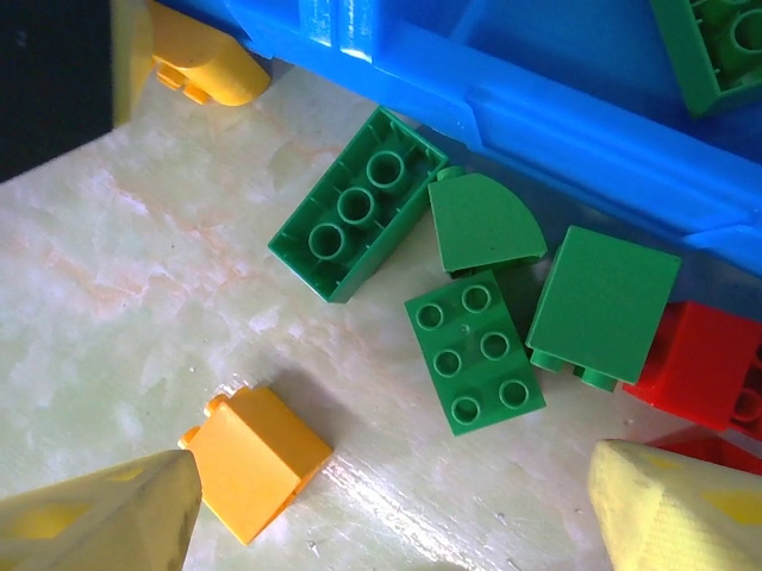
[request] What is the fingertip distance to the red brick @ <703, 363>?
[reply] 0.094m.
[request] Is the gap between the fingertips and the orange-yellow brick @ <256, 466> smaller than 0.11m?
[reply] Yes.
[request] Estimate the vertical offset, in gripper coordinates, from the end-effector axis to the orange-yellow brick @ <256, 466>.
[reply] 0.047m down.
